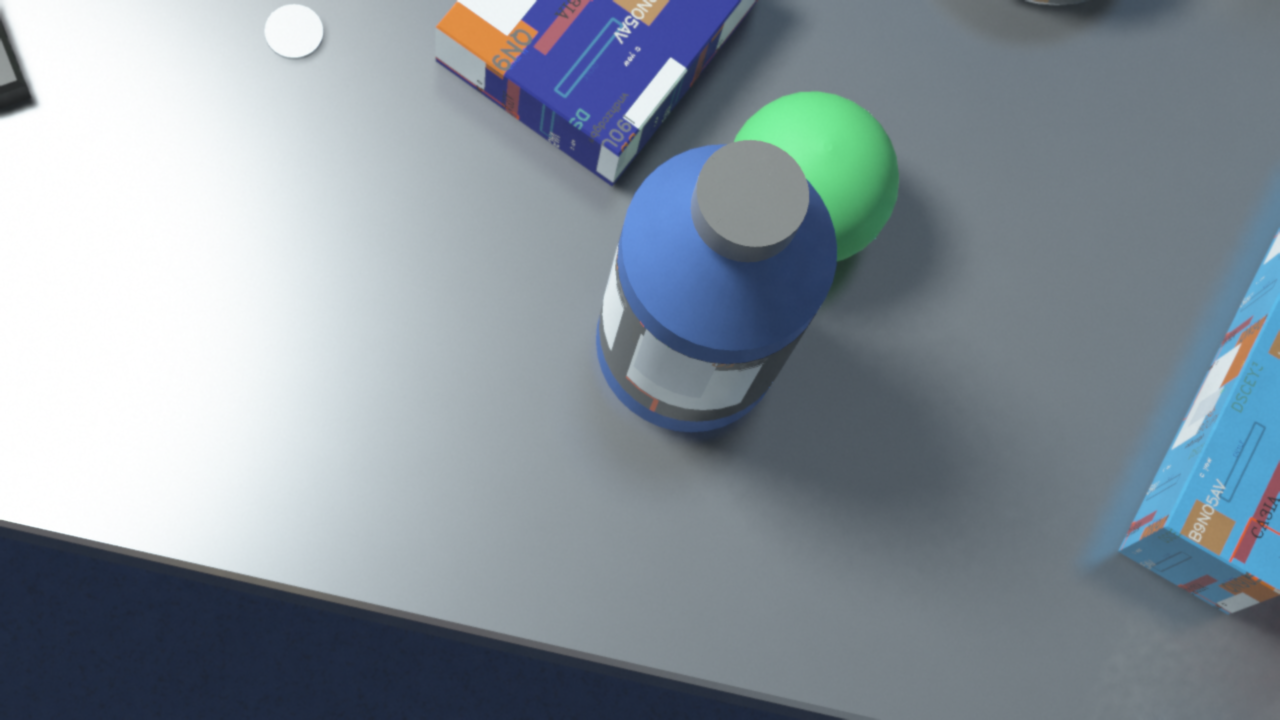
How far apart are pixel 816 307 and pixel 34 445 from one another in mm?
255

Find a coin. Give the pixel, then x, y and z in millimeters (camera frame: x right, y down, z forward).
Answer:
(294,32), at (-117, -111, 671)

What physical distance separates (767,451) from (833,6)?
6.43 inches

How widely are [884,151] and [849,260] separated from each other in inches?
2.08

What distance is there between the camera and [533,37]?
65.0 centimetres

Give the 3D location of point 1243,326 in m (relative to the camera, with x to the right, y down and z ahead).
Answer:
(0.201, -0.011, 0.657)

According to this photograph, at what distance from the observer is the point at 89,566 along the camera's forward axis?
1536 millimetres

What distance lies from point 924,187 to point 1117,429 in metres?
0.105

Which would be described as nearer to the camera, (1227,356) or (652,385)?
(652,385)

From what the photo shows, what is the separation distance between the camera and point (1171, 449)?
65.9cm

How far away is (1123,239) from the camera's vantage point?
682mm

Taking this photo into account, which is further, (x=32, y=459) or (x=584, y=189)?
(x=584, y=189)

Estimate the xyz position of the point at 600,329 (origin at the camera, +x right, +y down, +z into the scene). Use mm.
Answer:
(-13, -10, 635)

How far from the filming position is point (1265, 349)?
2.062 feet

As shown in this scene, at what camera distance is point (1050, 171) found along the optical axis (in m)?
0.687

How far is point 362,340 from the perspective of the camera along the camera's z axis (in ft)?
2.122

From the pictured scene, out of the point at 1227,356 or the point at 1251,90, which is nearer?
the point at 1227,356

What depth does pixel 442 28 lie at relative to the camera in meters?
0.648
